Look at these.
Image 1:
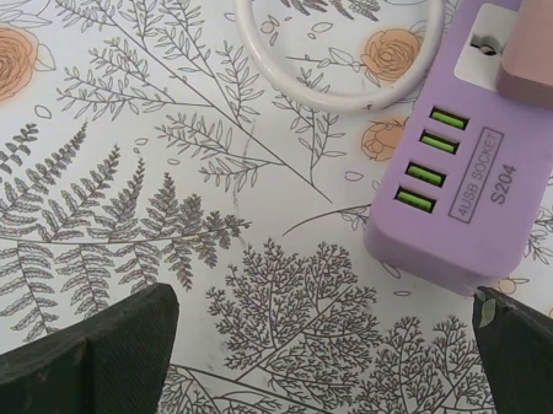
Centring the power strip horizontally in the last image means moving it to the left.
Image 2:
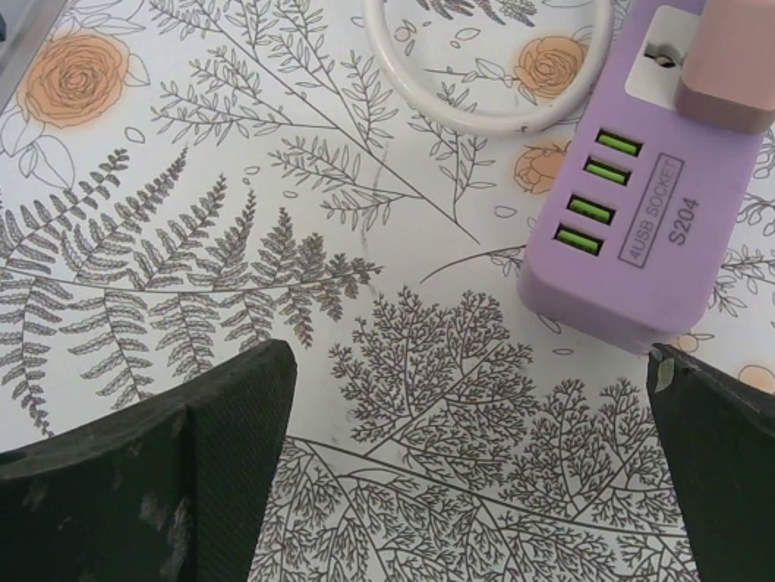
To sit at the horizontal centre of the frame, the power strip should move left.
